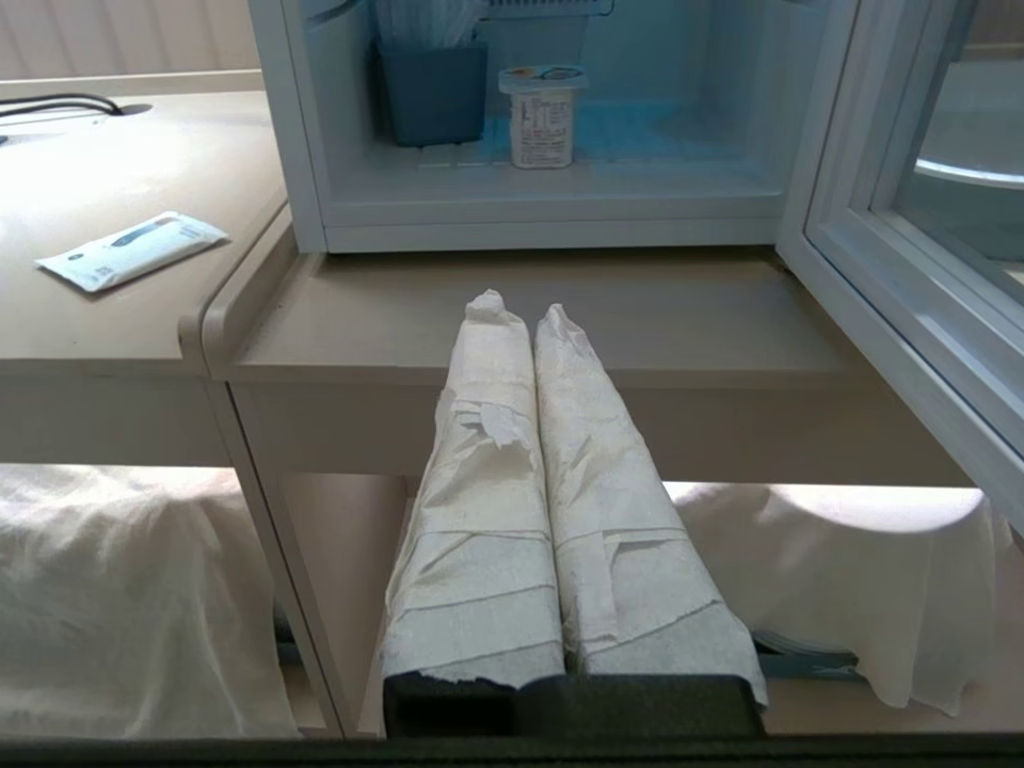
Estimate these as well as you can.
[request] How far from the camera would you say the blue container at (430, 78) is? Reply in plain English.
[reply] The camera is 54.7 centimeters from the blue container at (430, 78).
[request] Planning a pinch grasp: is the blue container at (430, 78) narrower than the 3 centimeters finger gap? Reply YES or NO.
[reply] NO.
